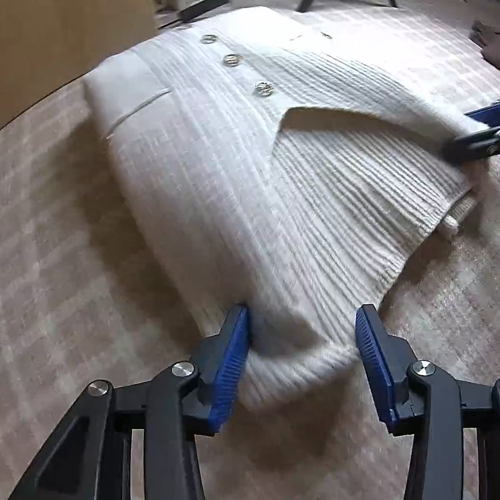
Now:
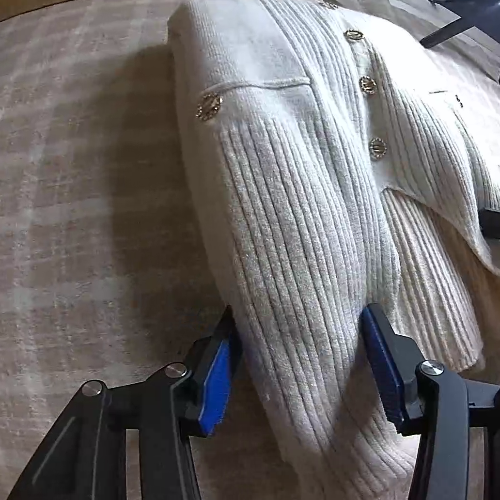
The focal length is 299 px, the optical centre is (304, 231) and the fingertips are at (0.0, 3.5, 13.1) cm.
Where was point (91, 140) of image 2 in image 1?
[62, 201]
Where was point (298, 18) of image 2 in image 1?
[160, 49]
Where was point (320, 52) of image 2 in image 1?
[178, 64]
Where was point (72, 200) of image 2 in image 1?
[61, 242]
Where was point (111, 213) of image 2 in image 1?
[90, 236]
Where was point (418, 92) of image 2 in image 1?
[279, 45]
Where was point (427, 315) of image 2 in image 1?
[364, 201]
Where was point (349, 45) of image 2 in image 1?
[206, 46]
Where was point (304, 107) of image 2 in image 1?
[166, 110]
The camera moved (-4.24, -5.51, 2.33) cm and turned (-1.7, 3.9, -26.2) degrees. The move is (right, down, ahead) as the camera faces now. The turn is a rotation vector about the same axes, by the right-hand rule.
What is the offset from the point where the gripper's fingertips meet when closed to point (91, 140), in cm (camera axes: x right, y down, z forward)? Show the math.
Match in image 1: (62, 201)
Lens distortion: too large to triangulate
Depth ≈ 12.7 cm
Right of the camera ≈ -11.6 cm
Down from the camera ≈ -5.0 cm
Offset = (right, down, depth) − fingertips = (-11.6, -5.0, 12.7) − (0.0, 3.5, 13.1) = (-11.6, -8.5, -0.4) cm
Would closing now pinch that exact spot? no
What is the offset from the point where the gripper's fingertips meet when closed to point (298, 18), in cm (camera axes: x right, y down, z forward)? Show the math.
Match in image 1: (160, 49)
Lens distortion: too large to triangulate
Depth ≈ 14.9 cm
Right of the camera ≈ -0.3 cm
Down from the camera ≈ -13.1 cm
Offset = (right, down, depth) − fingertips = (-0.3, -13.1, 14.9) − (0.0, 3.5, 13.1) = (-0.3, -16.6, 1.8) cm
Would closing now pinch that exact spot? no
